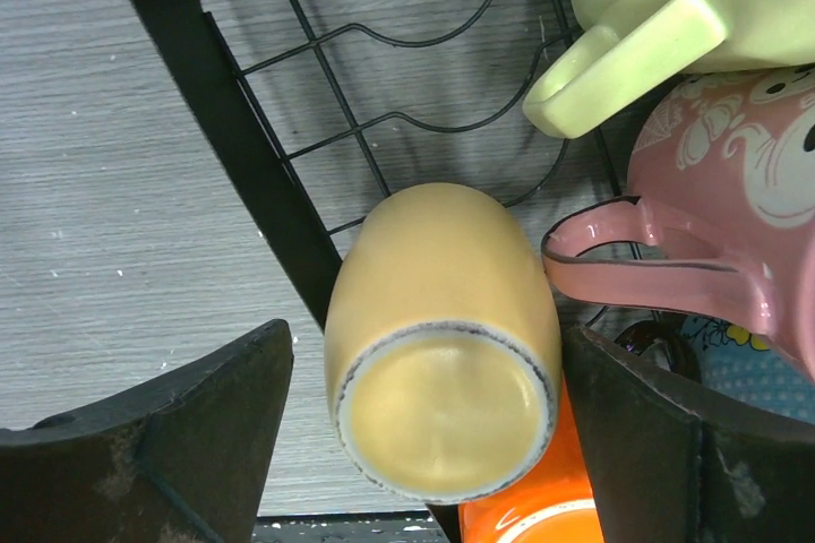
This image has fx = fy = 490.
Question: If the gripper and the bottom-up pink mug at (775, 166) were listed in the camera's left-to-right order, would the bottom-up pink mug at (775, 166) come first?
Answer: no

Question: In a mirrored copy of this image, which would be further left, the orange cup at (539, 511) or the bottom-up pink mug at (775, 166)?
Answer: the bottom-up pink mug

